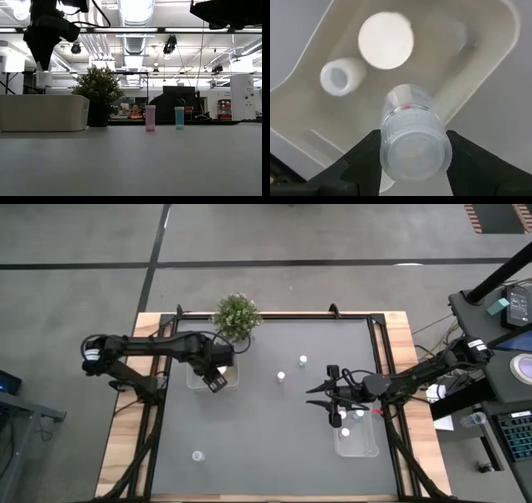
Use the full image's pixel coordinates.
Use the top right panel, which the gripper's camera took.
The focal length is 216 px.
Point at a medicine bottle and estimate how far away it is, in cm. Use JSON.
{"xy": [413, 140], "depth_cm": 9.7}
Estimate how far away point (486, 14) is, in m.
0.23
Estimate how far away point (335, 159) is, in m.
0.23
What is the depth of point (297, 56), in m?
0.26
